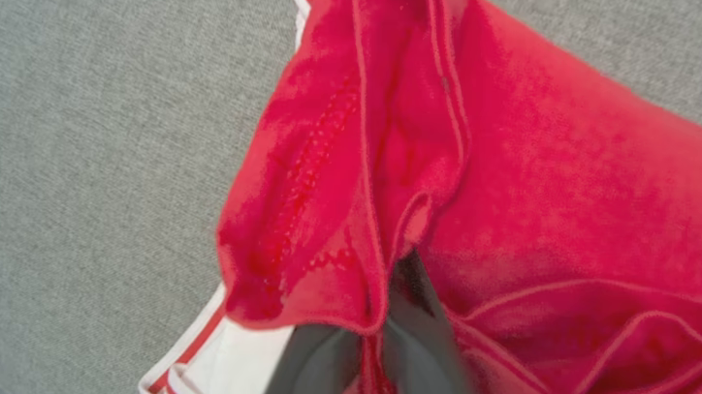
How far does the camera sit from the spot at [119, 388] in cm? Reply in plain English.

It's 17.7 cm away.

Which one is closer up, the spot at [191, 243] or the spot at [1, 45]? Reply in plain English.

The spot at [191, 243] is closest.

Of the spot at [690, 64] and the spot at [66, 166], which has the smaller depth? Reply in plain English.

The spot at [690, 64], I think.

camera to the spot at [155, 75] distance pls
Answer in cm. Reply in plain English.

The camera is 17.3 cm from the spot at [155, 75].

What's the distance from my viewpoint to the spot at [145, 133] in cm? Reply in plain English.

Its depth is about 17.3 cm.

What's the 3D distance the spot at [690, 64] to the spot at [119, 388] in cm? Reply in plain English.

roughly 21.4 cm

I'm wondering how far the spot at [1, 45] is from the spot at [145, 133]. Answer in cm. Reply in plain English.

Around 8.8 cm.

